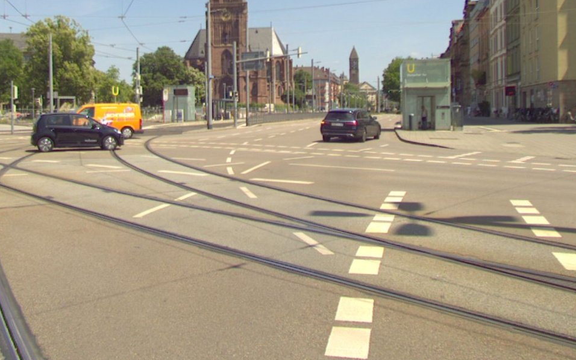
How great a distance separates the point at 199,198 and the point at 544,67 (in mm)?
49479

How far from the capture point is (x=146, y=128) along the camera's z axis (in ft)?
107

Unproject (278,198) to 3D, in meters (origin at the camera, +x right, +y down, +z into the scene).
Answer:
(-0.17, 0.27, 9.62)

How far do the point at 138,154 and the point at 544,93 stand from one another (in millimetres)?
43720

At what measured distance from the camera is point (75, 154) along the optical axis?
19393mm

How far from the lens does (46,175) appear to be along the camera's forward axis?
1327 cm

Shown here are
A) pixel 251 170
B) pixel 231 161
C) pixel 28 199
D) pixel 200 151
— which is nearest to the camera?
pixel 28 199

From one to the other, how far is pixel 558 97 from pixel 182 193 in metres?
45.1

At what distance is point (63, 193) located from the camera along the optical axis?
1025 centimetres

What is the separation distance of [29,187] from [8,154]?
9750mm

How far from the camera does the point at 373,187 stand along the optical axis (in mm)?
11029

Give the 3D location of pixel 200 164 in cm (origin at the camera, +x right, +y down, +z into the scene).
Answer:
(-228, -37, 1558)

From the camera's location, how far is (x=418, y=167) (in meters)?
14.4

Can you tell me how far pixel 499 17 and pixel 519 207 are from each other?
74.4 meters

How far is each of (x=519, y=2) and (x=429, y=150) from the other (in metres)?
48.5

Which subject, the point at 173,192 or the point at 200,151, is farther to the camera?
the point at 200,151

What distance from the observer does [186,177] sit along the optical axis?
12.7 m

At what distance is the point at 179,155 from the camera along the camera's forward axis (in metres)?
18.5

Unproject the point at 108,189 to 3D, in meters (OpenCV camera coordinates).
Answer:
(-3.36, 0.18, 11.04)

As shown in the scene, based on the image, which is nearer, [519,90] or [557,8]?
[557,8]

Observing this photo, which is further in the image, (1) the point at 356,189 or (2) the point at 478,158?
(2) the point at 478,158

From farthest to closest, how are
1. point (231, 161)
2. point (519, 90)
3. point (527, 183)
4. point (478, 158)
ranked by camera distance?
1. point (519, 90)
2. point (478, 158)
3. point (231, 161)
4. point (527, 183)

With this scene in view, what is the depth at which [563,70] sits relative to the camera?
159 ft
